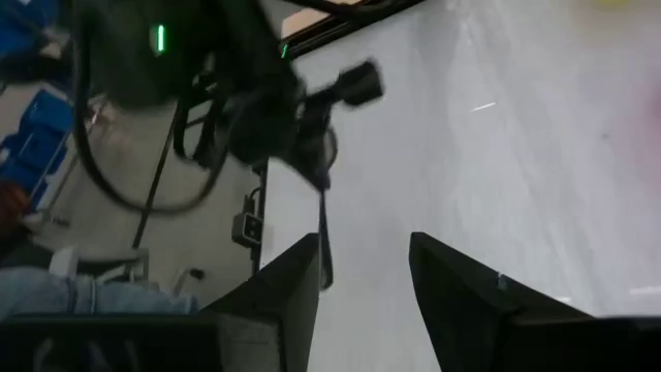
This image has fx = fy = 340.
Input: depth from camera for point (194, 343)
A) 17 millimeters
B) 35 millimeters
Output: B)
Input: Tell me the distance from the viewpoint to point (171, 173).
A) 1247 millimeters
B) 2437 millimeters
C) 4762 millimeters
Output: B)
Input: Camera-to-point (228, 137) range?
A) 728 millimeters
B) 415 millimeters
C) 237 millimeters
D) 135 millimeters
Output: C)
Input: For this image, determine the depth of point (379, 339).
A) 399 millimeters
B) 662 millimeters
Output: A)
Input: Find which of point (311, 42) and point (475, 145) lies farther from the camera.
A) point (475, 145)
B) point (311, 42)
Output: B)
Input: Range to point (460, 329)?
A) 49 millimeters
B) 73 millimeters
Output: B)
